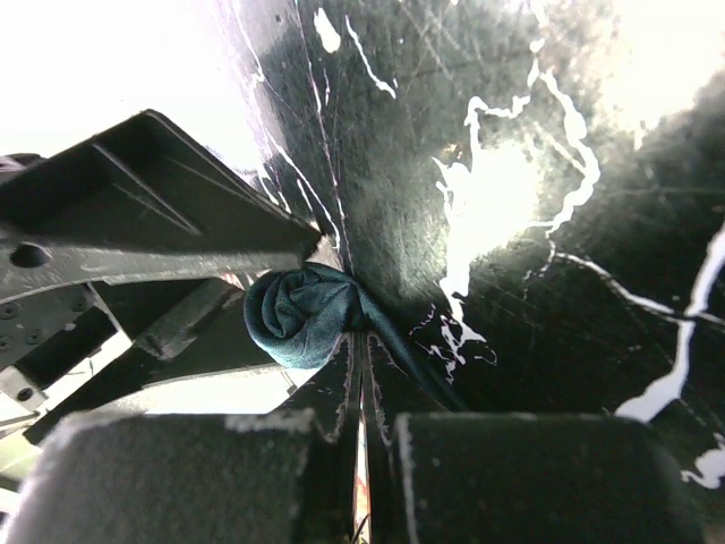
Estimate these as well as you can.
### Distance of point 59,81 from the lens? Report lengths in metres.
The camera is 0.591 metres from point 59,81.

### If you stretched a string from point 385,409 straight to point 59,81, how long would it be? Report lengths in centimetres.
71.9 centimetres

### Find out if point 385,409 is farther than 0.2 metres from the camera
no

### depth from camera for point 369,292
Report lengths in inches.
The depth is 5.3 inches.

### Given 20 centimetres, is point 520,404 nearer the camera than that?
yes

